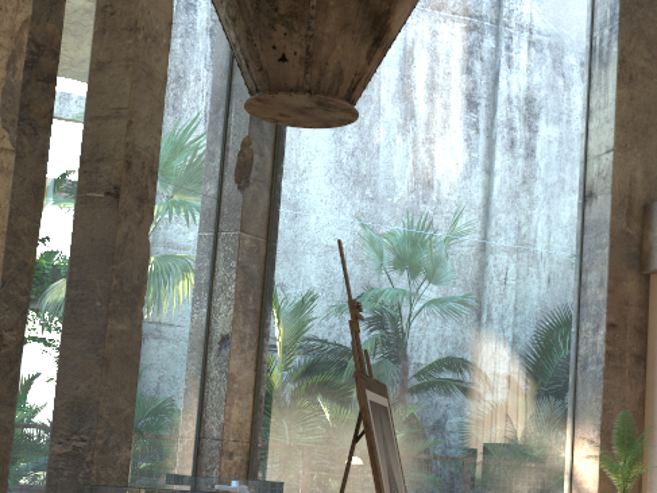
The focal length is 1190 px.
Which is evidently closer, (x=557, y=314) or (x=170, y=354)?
(x=170, y=354)

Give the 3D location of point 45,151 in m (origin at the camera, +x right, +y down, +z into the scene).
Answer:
(-1.97, -0.65, 8.40)

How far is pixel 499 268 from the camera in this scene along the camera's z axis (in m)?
54.9

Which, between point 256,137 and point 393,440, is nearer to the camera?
point 393,440

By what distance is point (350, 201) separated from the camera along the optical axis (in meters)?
53.1

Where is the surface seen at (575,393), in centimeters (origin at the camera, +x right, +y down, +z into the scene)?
(255, 152, 1212)

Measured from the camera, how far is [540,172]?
185 feet

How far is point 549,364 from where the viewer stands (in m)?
52.7

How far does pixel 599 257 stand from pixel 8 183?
8.32 m

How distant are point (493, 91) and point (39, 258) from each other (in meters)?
23.1

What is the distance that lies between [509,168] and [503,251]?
13.1ft

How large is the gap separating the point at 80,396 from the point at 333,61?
3.16 metres

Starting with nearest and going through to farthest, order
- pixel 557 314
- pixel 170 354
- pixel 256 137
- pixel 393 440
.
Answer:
pixel 393 440
pixel 256 137
pixel 170 354
pixel 557 314

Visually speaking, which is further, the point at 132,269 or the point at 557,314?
the point at 557,314

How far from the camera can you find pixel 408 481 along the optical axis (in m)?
46.4

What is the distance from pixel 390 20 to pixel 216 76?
33.5 m

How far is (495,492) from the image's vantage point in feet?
158

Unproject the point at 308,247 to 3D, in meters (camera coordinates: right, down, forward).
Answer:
(-0.86, 0.08, 51.46)

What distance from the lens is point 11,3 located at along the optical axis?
4913 millimetres

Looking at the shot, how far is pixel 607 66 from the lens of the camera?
12.4m

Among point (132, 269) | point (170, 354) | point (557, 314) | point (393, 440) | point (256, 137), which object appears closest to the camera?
point (393, 440)

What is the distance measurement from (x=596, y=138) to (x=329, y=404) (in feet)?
117

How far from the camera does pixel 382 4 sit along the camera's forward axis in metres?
8.30
